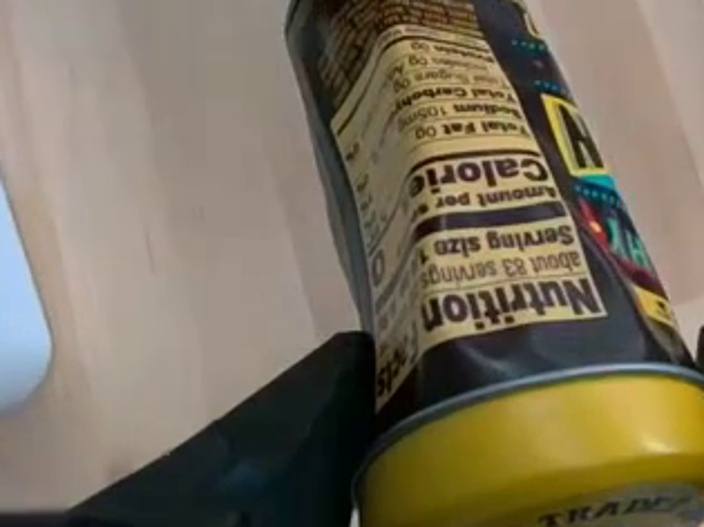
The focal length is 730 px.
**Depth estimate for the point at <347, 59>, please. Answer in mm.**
Approximately 122 mm.

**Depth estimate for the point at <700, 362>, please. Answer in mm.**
Approximately 96 mm.

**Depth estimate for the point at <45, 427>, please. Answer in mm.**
Approximately 313 mm.

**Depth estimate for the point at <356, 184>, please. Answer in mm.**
Approximately 113 mm.

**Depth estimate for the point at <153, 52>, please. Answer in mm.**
Approximately 338 mm.

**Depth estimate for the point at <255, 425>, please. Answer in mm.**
Approximately 78 mm.

